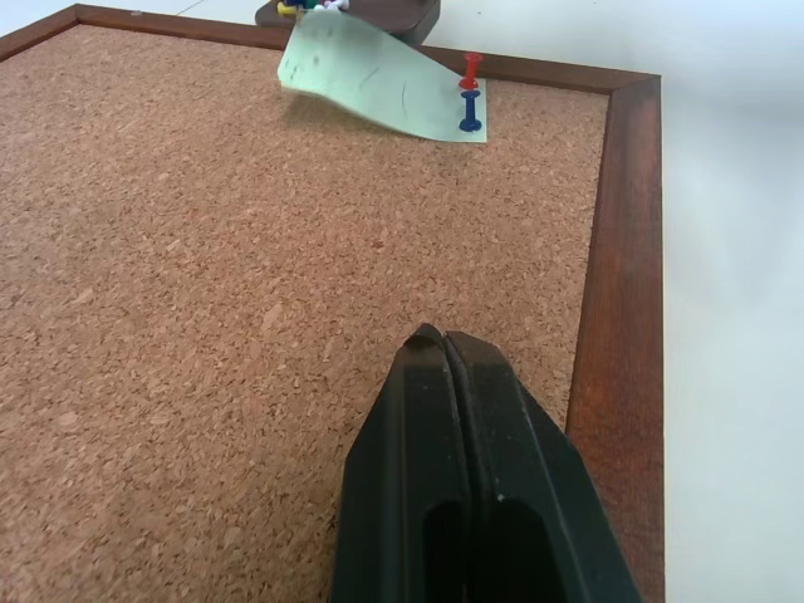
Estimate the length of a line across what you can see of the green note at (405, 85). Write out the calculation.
Physical size ≈ 8.2 cm
Edge pixels: (289, 40), (487, 117)
Apparent size = sqrt((487 - 289)^2 + (117 - 40)^2) = 212 px
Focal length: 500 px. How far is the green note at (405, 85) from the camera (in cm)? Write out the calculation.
Depth = focal length * physical size / apparent size = 500 * 8.2 / 212 = 19.3 cm
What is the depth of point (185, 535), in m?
0.09
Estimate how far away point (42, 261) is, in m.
0.13
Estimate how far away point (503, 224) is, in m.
0.14
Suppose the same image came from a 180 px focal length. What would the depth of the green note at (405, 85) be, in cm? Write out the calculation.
Depth = focal length * physical size / apparent size = 180 * 8.2 / 212 = 7.0 cm
